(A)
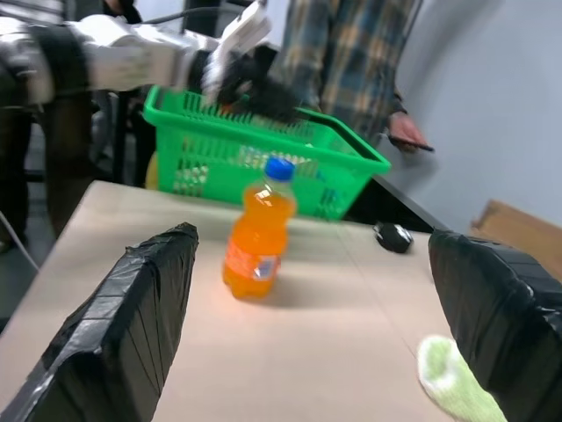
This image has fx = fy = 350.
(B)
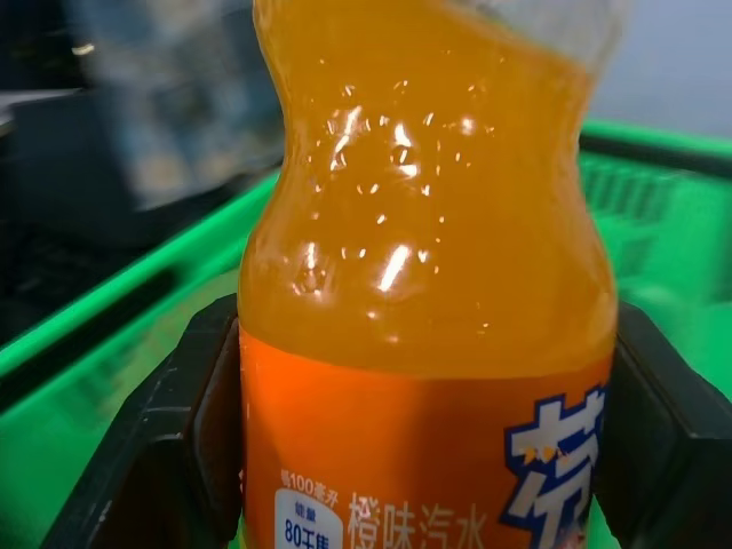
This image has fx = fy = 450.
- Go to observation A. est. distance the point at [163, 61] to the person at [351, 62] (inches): 26
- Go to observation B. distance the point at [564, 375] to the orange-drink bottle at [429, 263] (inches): 1
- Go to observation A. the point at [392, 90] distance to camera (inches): 40
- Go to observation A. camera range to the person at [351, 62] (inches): 35
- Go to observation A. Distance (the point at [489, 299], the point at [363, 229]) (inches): 22
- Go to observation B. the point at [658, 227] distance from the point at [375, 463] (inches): 13
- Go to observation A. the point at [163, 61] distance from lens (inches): 14
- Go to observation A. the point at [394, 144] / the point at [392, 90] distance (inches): 6
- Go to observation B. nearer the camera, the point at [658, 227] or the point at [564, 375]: point at [564, 375]
